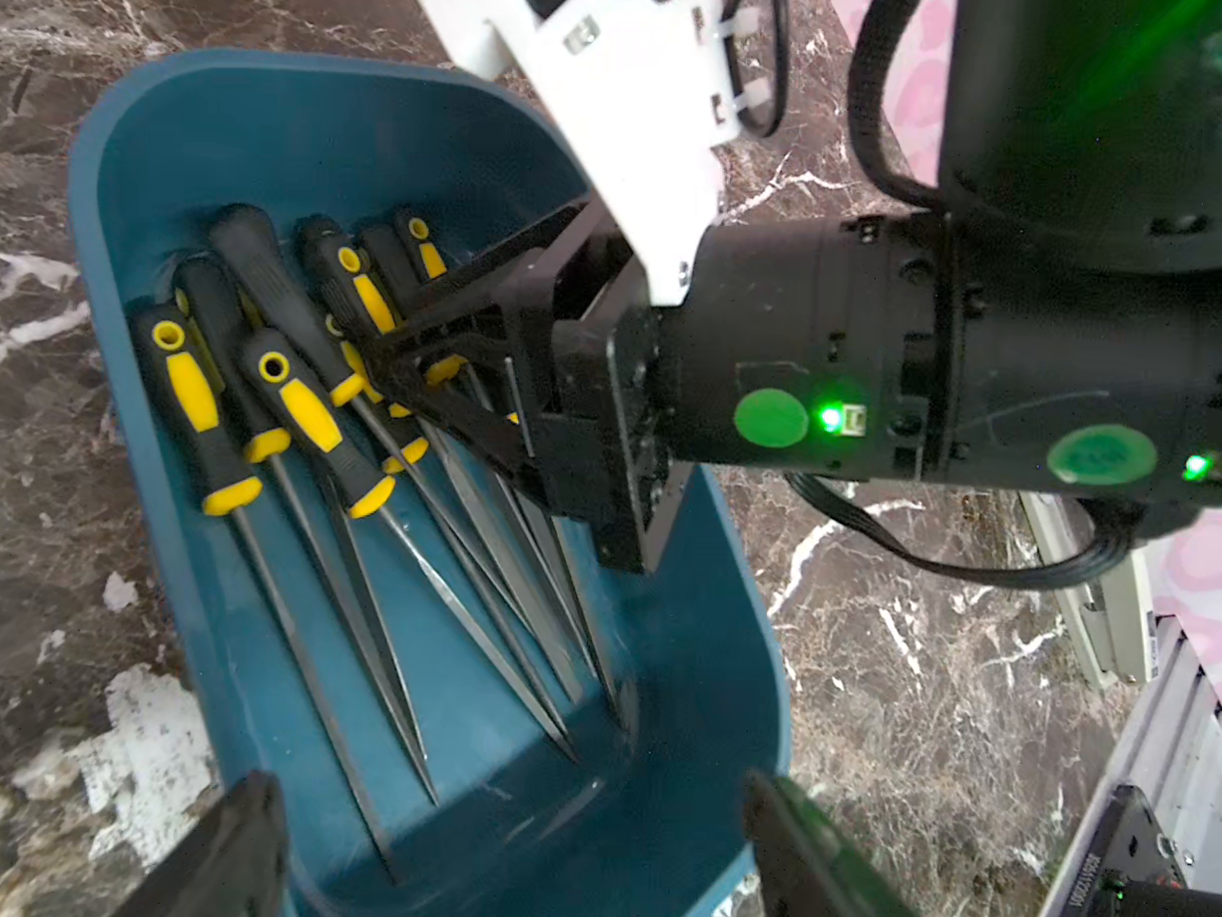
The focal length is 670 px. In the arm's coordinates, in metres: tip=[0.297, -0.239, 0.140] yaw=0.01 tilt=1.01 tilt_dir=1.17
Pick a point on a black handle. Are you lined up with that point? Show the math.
Black handle: pixel (179, 377)
Going straight down, the gripper lands at: (278, 779)
Offset right in the image ≈ -0.047 m
Offset up in the image ≈ 0.100 m
Image right, in the arm's axes = (cos(yaw), sin(yaw)) = (cos(0.01), sin(0.01)) = (1.000, 0.010)
Image up, in the arm's axes = (-sin(yaw), cos(yaw)) = (-0.010, 1.000)
Move = offset right × image right + offset up × image up = -0.047 × (1.000, 0.010) + 0.100 × (-0.010, 1.000) = (-0.048, 0.100) m
Target = tip + move = (0.297, -0.239) + (-0.048, 0.100) = (0.249, -0.139) m
Distance to move = √((-0.048)² + 0.100²) = 0.111 m
Lined up (within 0.02 m)? 0.111 ≥ 0.02, so no
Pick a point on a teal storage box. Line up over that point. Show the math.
Teal storage box: pixel (565, 868)
Going straight down, the gripper lands at: (278, 779)
Offset right in the image ≈ 0.080 m
Offset up in the image ≈ -0.023 m
Image right, in the arm's axes = (cos(yaw), sin(yaw)) = (cos(0.01), sin(0.01)) = (1.000, 0.010)
Image up, in the arm's axes = (-sin(yaw), cos(yaw)) = (-0.010, 1.000)
Move = offset right × image right + offset up × image up = 0.080 × (1.000, 0.010) + (-0.023) × (-0.010, 1.000) = (0.080, -0.022) m
Target = tip + move = (0.297, -0.239) + (0.080, -0.022) = (0.377, -0.261) m
Distance to move = √(0.080² + (-0.022)²) = 0.083 m
Lined up before the move (within 0.02 m)? 0.083 ≥ 0.02, so no
